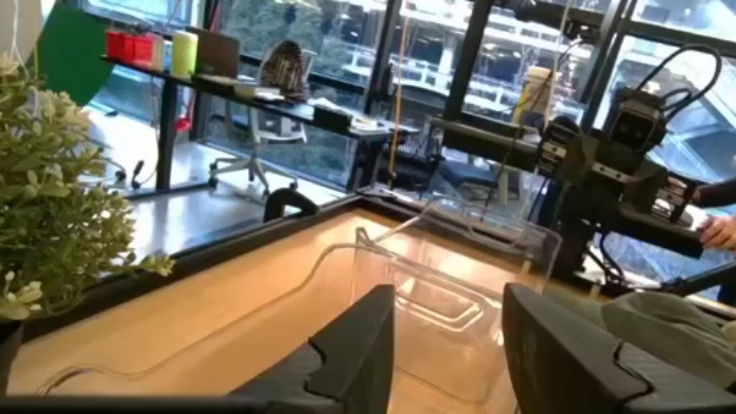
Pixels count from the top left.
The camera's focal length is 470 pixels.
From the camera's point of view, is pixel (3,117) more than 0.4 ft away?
Yep
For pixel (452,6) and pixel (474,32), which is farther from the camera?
Pixel (452,6)
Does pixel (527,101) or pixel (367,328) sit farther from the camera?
Pixel (527,101)
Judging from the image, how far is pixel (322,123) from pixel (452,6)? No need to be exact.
About 6 ft
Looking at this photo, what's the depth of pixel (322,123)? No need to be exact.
About 7 ft
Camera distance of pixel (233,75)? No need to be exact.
About 9 ft
